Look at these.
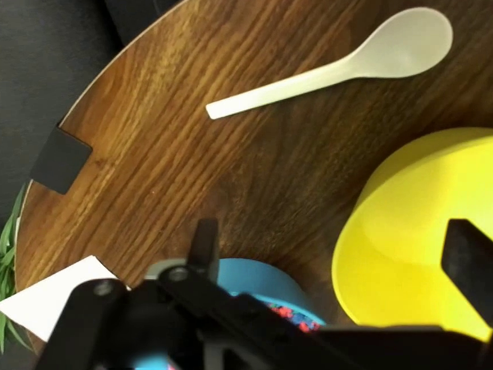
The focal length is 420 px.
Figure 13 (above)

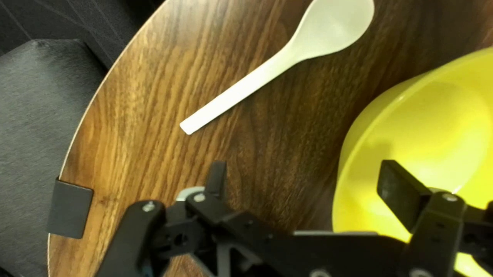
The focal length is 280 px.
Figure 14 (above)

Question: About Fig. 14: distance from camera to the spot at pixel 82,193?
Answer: 21.6 cm

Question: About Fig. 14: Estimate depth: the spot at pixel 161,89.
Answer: 19.2 cm

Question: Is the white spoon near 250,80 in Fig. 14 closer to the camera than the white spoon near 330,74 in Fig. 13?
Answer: Yes

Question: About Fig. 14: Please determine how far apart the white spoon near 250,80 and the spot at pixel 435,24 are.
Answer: 13.1 cm

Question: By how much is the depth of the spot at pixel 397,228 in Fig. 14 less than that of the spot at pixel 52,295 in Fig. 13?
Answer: 13.0 cm

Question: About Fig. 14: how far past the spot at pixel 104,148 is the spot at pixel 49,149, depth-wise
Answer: 68.0 cm

